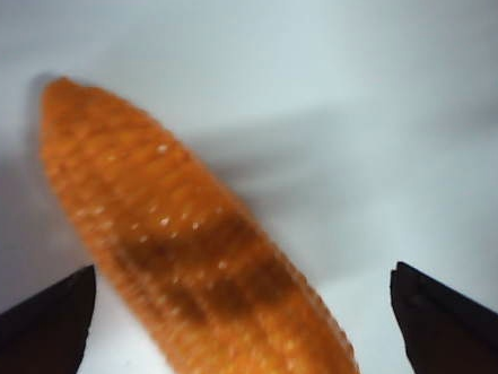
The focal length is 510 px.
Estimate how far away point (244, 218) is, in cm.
15.2
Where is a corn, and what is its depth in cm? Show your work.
Location: (249, 336)
Opposite edges: (133, 308), (255, 221)
Apparent size = √((255 - 133)² + (308 - 221)²) = 150 px
Real size ≈ 4.3 cm
Distance = focal length · real size / apparent size = 510 · 4.3 / 150 = 14.6 cm
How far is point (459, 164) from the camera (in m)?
0.233
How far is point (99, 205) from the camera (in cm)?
14.4
